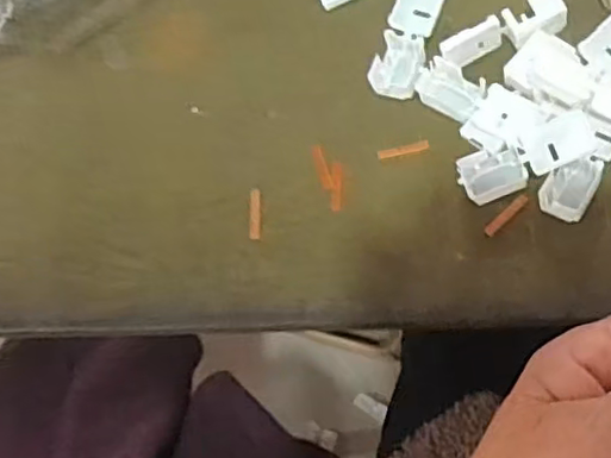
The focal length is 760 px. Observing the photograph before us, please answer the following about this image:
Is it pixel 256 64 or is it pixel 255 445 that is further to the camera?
pixel 255 445

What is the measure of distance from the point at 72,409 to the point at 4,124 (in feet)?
0.870

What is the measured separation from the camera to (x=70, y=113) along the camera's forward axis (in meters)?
0.389

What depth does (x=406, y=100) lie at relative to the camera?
1.079ft

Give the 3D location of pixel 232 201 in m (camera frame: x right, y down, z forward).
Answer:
(-0.027, -0.011, 0.346)

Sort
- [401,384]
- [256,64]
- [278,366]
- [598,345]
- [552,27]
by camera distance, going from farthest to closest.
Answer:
1. [278,366]
2. [401,384]
3. [256,64]
4. [552,27]
5. [598,345]

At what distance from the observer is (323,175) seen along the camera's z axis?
33.5 cm

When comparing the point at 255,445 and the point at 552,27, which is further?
the point at 255,445

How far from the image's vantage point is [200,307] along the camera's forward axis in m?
0.336

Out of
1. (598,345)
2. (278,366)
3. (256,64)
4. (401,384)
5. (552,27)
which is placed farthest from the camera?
(278,366)

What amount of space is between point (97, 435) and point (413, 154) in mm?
371

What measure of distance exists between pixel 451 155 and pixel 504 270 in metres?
0.054

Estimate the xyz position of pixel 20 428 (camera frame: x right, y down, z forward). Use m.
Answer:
(-0.184, 0.138, 0.585)

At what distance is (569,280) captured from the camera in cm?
28.7

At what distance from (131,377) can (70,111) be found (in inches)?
11.49

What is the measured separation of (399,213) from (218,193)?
8.0 centimetres

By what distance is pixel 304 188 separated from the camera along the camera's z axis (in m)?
0.337

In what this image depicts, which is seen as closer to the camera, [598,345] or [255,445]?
[598,345]

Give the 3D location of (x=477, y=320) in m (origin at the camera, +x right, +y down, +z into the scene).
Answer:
(0.068, 0.037, 0.296)

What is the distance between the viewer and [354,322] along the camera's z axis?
12.36 inches

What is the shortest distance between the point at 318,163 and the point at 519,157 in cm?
8.8

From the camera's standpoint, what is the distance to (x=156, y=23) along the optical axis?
1.276 ft

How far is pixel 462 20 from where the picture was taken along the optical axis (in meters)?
0.330
